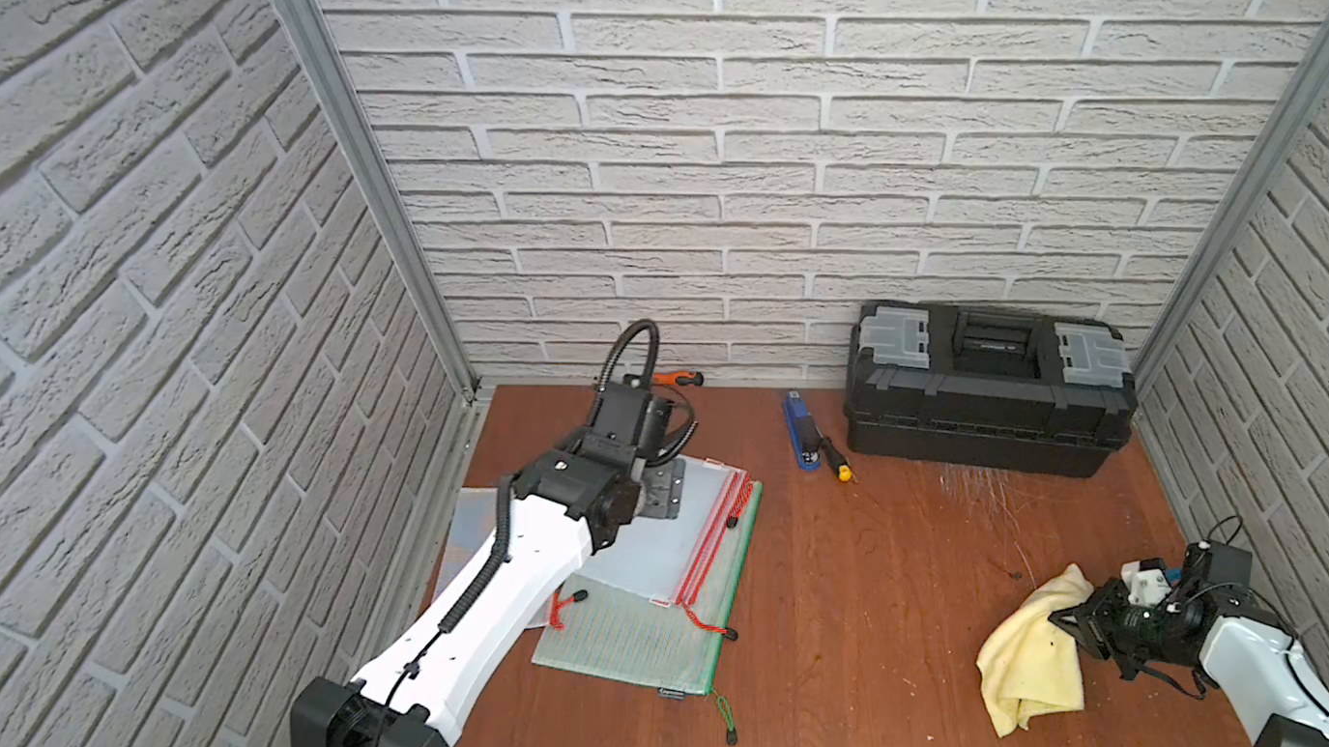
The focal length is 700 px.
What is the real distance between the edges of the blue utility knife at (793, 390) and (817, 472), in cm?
14.4
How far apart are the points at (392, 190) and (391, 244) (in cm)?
7.8
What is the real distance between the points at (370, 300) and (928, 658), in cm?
90.5
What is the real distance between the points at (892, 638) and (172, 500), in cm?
80.0
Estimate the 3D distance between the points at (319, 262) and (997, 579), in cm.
97.6
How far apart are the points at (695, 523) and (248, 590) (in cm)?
53.7
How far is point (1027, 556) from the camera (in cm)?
102.2
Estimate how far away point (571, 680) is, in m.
0.900
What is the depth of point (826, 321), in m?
1.167
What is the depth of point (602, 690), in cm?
89.1
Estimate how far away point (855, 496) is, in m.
1.085
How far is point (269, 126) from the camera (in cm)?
76.9
